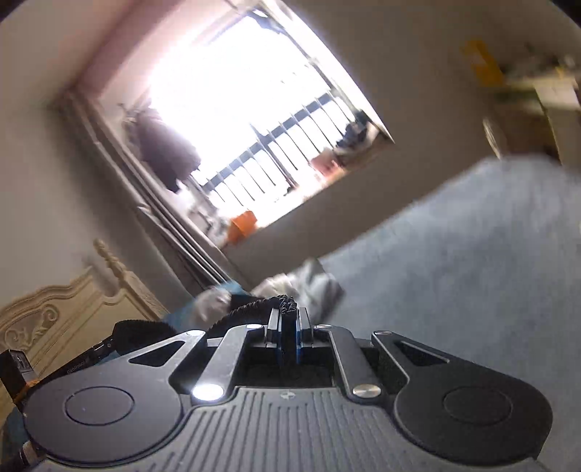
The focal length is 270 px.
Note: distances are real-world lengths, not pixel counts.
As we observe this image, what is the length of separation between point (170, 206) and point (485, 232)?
1.70 m

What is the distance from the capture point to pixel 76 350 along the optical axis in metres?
0.97

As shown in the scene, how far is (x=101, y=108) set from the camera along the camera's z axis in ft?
4.58

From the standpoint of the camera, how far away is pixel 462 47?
90.3cm

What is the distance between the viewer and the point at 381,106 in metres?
1.29

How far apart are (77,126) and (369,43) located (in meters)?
1.95

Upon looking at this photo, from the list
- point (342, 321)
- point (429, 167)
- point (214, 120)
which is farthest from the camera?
point (214, 120)

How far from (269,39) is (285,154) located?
981 millimetres

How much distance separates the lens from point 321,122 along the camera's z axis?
195.7 centimetres

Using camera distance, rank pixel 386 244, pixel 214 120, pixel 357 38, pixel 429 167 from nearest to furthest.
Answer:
1. pixel 386 244
2. pixel 357 38
3. pixel 429 167
4. pixel 214 120

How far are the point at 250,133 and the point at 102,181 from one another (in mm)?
1220

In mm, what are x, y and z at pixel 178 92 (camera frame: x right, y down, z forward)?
(-929, -1321, 1872)

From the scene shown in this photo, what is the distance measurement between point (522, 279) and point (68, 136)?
8.329ft

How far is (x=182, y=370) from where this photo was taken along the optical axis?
6.3 cm

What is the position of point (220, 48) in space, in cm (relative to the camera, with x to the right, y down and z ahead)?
(-53.6, -158.4, 167.1)

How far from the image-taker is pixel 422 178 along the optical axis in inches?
55.35

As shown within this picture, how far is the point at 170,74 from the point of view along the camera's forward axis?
5.620ft

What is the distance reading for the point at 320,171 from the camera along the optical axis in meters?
1.85

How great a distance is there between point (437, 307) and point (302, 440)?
585 millimetres

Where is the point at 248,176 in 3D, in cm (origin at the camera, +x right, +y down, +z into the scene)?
(-35.0, -62.6, 227.1)

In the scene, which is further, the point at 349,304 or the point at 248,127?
the point at 248,127

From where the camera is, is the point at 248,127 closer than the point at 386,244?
No

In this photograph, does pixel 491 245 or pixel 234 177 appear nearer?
pixel 491 245
